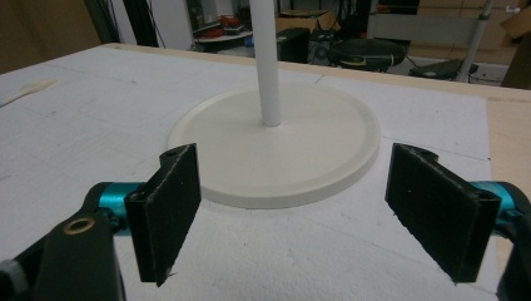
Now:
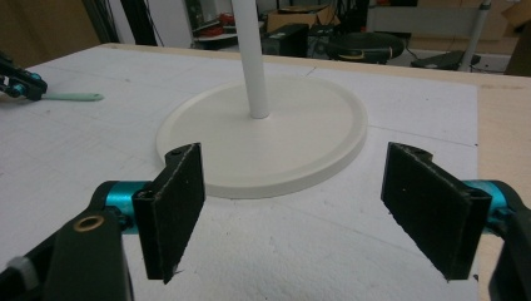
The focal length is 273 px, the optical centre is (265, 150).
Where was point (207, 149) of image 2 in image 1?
[219, 157]
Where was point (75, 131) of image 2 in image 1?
[83, 133]
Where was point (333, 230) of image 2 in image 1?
[352, 243]
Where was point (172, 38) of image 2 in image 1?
[173, 39]
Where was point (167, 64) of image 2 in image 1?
[173, 67]
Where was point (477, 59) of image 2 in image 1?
[475, 68]
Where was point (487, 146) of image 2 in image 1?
[499, 159]
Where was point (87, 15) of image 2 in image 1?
[88, 14]
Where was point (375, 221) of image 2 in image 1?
[393, 235]
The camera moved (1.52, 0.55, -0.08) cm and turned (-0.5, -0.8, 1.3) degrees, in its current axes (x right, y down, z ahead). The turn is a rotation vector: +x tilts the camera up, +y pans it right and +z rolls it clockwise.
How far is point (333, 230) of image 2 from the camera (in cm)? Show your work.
Match in image 1: (352, 243)
Lens distortion: small
Corrected for the turn = (352, 243) rotated by (0.5, 0.8, -1.3) degrees = (358, 239)
Shift in x = 358 - 333 = 25 px
Pixels from centre = 358 - 265 = 93 px
Depth = (focal length * move right - pixels from centre * move ahead) / shift = (273 * 1.52 - 93 * (-0.08)) / 25 = (414.96 - (-7.44)) / 25 = 422.4 / 25 = 16.9 cm
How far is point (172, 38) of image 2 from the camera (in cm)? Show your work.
Match in image 1: (173, 39)
Lens distortion: small
Corrected for the turn = (173, 39) rotated by (0.5, 0.8, -1.3) degrees = (174, 39)
Shift in x = 174 - 172 = 2 px, too small to triangulate
Depth ~ 247.0 cm
